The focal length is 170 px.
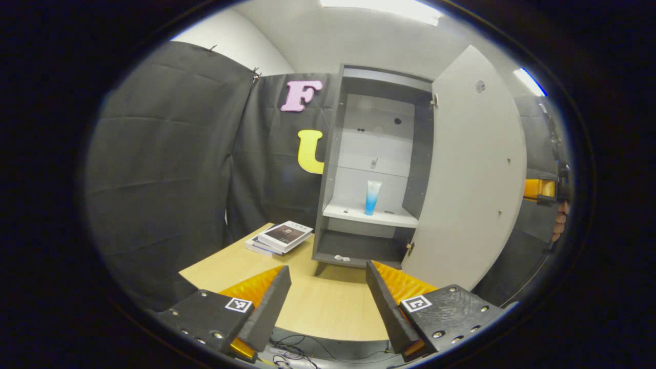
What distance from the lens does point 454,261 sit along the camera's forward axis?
25.4 centimetres

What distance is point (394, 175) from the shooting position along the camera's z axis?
81.7cm

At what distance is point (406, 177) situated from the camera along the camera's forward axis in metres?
0.809

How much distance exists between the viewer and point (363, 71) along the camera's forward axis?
0.475m

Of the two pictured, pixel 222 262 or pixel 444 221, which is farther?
pixel 222 262

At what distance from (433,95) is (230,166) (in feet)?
4.593

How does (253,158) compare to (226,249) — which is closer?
(226,249)

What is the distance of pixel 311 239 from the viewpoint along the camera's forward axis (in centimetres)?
98.2

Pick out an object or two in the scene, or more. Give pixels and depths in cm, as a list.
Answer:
- wooden table [318,302]: 44.9 cm
- grey cabinet [328,169]: 53.9 cm
- blue-and-white tube [372,197]: 58.0 cm

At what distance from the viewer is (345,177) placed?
85.3 centimetres

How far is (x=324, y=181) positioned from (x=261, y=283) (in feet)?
1.493

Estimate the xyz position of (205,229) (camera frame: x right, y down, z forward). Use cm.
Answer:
(-87.9, 34.0, 89.8)

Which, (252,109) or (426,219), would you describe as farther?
(252,109)

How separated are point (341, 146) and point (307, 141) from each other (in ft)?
1.186

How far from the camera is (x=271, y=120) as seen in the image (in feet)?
3.628

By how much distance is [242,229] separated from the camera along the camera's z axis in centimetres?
119.5

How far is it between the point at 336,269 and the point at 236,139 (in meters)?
1.262

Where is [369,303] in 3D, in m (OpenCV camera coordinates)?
(0.157, 0.495, 0.455)
